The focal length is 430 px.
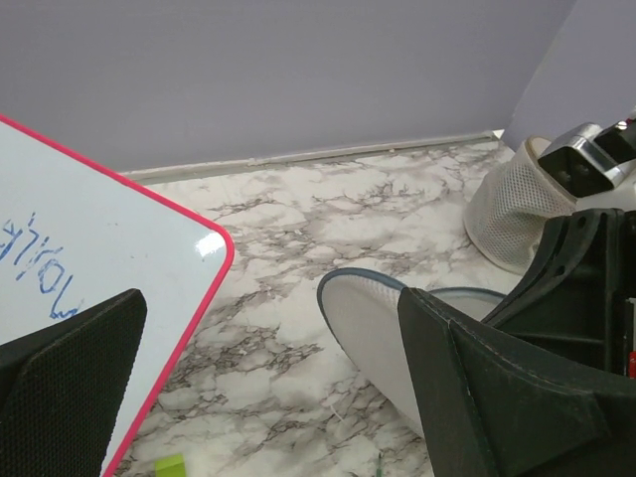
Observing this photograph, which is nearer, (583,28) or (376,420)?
(376,420)

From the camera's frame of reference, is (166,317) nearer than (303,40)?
Yes

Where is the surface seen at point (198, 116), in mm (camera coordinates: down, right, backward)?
(-181, -178, -631)

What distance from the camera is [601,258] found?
0.832 feet

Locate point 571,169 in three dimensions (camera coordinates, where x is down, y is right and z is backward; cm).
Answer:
(-4.6, 16.8, -29.5)

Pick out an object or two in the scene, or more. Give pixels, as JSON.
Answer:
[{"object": "lid", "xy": [370, 319]}]

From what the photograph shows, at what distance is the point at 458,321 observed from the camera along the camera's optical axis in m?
0.11

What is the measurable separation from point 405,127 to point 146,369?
0.66 metres

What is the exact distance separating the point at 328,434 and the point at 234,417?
0.10m

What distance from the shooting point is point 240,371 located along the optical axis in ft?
1.50

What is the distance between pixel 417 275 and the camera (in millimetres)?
600

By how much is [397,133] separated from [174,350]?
25.01 inches

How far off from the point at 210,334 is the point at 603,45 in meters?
0.79

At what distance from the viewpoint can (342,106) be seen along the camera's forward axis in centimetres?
72.9

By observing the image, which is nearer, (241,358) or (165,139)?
(241,358)

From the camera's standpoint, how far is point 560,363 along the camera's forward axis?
0.279 ft

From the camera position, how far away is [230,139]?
26.97 inches

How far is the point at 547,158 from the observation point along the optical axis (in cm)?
30.6
